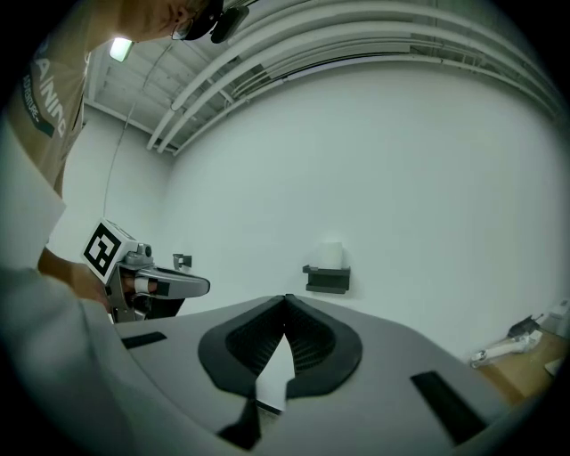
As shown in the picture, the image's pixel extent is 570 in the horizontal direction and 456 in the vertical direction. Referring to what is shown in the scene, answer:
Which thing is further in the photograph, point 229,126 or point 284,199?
point 229,126

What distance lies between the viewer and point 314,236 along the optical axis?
56.9 cm

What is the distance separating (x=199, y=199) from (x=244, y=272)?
80.0 cm

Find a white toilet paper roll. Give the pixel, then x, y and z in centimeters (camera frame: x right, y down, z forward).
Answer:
(331, 253), at (16.2, 9.4, 45.8)

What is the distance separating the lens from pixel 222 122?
1.211 metres

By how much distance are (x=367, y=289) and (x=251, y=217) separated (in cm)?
65.3

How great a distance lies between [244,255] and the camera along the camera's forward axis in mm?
717

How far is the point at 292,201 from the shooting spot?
0.646 metres

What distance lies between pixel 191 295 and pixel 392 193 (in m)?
0.688

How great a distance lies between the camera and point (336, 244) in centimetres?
46.3

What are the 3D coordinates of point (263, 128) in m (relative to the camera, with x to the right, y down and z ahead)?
(-0.168, -0.726, 0.861)

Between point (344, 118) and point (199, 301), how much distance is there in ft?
5.117

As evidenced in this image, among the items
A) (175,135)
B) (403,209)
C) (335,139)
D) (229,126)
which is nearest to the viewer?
(403,209)

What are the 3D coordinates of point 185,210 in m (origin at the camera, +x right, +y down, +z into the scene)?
(-0.985, -0.159, 1.141)

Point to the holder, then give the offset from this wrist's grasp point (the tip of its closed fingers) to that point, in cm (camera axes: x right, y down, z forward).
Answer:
(325, 280), offset (16.7, 16.3, 40.6)

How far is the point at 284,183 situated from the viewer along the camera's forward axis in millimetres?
685

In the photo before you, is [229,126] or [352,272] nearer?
[352,272]

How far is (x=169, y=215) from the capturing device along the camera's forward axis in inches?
53.03

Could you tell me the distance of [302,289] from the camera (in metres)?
0.549
